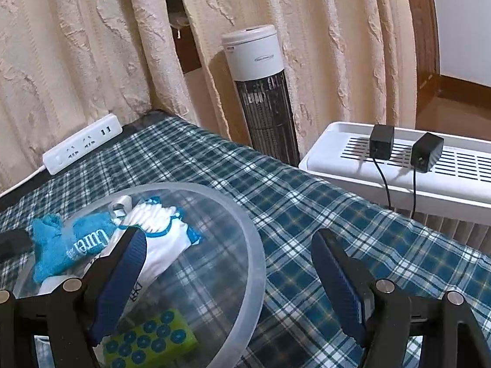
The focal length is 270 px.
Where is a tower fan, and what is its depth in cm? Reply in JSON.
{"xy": [260, 90], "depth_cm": 56.4}
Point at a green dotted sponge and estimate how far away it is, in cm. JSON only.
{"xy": [150, 343], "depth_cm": 13.3}
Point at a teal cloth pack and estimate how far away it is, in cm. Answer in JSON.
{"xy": [70, 243], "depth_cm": 19.1}
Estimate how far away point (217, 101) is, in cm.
58.8
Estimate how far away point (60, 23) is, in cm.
38.7
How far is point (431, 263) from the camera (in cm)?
13.0
